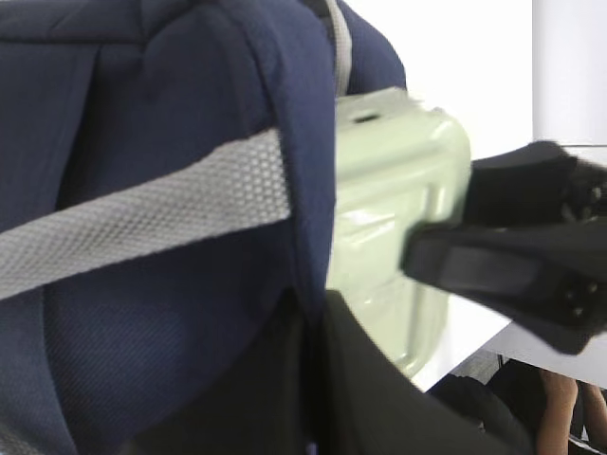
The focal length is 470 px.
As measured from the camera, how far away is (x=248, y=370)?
0.078 meters

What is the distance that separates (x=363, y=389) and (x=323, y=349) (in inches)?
0.76

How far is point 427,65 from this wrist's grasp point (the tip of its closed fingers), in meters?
0.513

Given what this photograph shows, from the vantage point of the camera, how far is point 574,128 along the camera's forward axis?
76.4cm

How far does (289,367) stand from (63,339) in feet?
0.219

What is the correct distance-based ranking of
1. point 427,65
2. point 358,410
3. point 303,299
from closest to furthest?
point 358,410, point 303,299, point 427,65

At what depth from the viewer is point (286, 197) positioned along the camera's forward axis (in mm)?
94

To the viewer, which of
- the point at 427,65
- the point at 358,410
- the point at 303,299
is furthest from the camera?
the point at 427,65

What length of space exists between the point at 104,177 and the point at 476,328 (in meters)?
0.674

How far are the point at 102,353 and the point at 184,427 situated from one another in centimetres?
6.7

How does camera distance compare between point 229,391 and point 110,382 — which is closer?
point 229,391

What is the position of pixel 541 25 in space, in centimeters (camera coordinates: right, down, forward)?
(37.5, -29.5, 74.3)

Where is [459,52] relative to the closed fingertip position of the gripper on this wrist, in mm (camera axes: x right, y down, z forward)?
(201, -239, 491)

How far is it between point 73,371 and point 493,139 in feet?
2.225

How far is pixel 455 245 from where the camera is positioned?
0.154 metres

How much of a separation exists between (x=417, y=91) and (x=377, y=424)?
53.8 cm

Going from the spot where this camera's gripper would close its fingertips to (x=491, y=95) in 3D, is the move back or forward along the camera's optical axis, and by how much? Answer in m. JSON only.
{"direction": "forward", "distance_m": 0.554}

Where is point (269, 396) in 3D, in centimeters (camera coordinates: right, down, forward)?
(-0.5, 2.8, 7.0)

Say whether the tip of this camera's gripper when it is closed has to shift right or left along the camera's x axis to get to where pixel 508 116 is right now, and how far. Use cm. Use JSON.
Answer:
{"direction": "right", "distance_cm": 31.0}

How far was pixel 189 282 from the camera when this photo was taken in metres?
0.117

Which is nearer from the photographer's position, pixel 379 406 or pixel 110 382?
pixel 379 406

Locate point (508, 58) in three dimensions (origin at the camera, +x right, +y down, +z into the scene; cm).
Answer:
(30.6, -22.9, 70.2)

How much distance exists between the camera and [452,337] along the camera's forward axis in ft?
2.123

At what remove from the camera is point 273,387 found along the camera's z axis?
7.3 centimetres

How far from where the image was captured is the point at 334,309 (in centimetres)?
10.4

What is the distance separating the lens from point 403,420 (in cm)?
6.4

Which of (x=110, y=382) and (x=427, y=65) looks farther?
(x=427, y=65)
